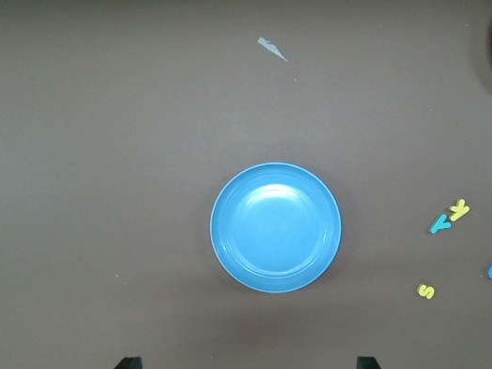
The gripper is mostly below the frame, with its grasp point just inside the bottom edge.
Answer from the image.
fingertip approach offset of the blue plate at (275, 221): 40.5 centimetres
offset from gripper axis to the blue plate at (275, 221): right: 1.3 centimetres; up: 3.7 centimetres
